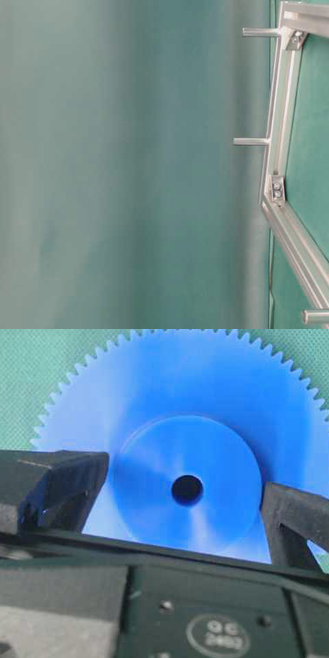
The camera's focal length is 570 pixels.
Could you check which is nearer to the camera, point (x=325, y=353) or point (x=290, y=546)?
Point (x=290, y=546) is nearer.

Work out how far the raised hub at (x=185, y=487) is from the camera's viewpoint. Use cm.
That's 18.2 centimetres.

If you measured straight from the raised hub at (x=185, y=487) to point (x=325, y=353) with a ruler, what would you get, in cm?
About 7.2 centimetres.

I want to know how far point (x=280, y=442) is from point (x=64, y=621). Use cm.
Approximately 11.6 centimetres.

